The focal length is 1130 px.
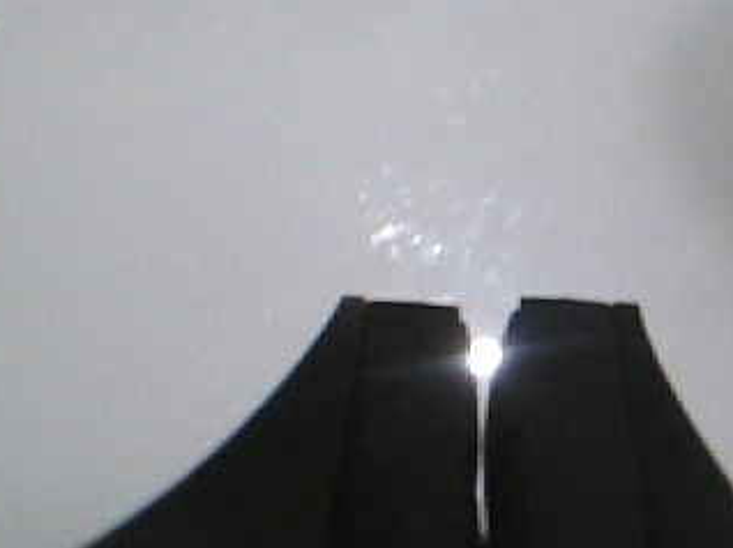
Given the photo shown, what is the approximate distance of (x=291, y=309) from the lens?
1.727ft

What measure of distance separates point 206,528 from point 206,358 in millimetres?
447

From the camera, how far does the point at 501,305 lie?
1.664 ft

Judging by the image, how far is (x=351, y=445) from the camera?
3.63 inches

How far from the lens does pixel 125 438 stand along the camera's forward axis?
509 mm

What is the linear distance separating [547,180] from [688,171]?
6.8cm

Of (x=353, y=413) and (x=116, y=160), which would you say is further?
(x=116, y=160)

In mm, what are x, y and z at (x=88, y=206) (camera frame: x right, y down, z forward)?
(-139, -35, 589)

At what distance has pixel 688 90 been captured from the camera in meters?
0.557

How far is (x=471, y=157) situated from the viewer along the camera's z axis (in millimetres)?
557

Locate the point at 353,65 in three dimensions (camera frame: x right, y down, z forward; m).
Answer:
(-0.008, -0.113, 0.611)

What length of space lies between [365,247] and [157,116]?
0.154m

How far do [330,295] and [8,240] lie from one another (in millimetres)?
174

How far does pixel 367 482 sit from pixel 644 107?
498 millimetres

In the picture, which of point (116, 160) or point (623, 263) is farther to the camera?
point (116, 160)

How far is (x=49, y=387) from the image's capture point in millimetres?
532

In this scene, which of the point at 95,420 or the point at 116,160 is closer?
the point at 95,420

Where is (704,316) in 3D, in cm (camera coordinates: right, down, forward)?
(14.6, 1.9, 48.5)

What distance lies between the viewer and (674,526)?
0.083m

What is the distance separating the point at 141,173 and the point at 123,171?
0.035 feet

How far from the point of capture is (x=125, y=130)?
0.615 meters

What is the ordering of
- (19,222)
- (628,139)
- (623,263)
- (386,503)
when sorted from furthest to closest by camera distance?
1. (19,222)
2. (628,139)
3. (623,263)
4. (386,503)

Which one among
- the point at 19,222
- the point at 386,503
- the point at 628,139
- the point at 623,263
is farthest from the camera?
the point at 19,222
